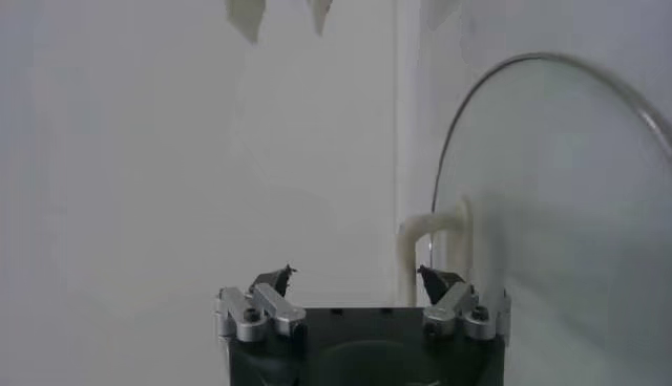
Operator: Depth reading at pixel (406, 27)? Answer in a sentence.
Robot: The depth is 490 mm.
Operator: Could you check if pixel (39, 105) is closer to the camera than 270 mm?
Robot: nope
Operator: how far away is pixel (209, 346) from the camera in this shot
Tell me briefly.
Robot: 568 mm.
